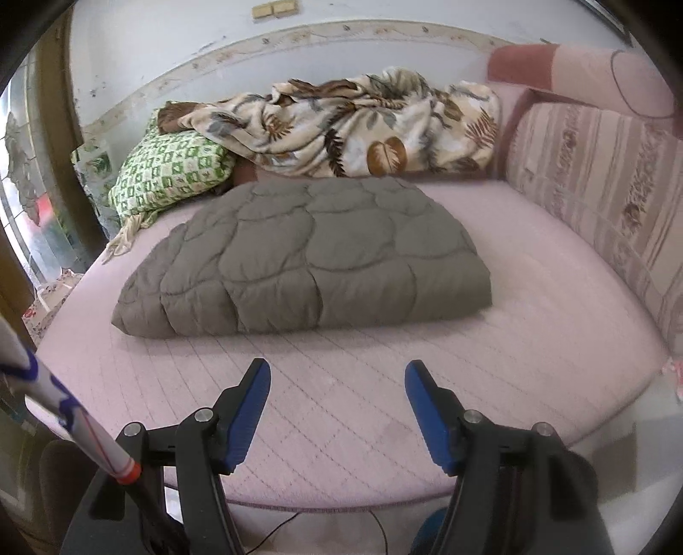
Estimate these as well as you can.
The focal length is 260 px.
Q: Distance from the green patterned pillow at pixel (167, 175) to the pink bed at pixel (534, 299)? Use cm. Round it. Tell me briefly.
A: It comes to 91 cm.
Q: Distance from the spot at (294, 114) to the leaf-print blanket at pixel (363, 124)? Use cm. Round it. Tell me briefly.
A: It comes to 21 cm.
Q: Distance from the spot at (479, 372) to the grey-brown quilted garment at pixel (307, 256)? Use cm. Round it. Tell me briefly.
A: It comes to 22 cm.
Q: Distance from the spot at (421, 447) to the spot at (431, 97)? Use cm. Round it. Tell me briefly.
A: It comes to 92 cm.
